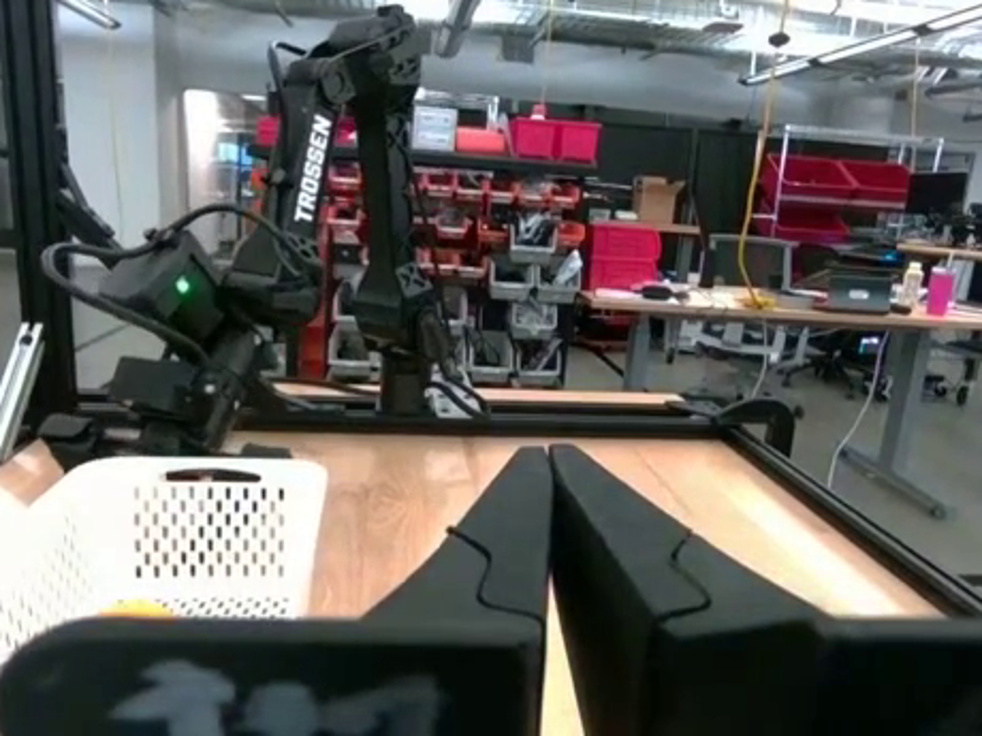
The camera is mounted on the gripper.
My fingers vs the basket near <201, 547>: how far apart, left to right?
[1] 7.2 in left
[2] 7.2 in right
1

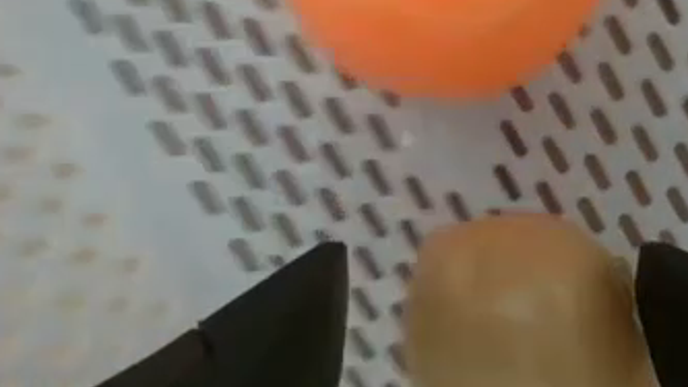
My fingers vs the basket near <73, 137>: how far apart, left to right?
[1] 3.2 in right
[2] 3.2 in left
2

